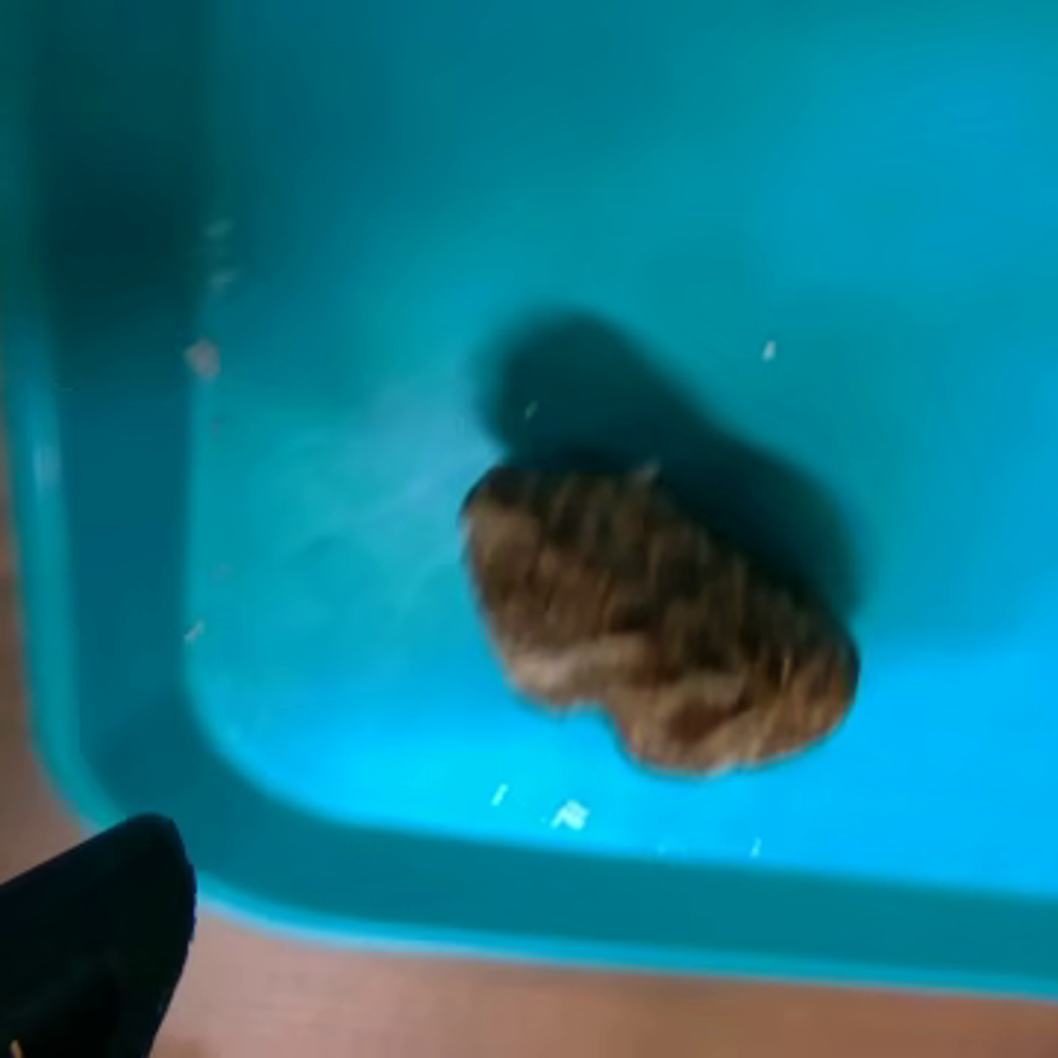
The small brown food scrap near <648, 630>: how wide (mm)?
28 mm.
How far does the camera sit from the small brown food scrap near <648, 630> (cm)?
11.0 cm.
